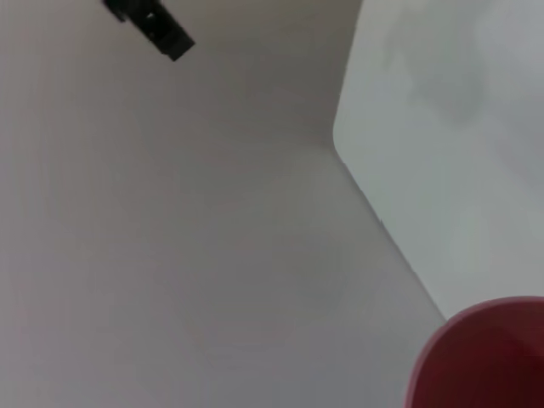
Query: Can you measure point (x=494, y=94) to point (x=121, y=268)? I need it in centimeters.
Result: Just about 37.3 cm.
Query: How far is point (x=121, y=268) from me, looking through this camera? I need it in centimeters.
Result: The depth is 52.4 cm.
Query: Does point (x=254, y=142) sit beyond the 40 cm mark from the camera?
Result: Yes.
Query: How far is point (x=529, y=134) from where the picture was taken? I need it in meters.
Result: That's 0.365 m.
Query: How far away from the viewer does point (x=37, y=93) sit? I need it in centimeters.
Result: Estimated at 67.3 cm.
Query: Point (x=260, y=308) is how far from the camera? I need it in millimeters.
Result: It's about 506 mm away.
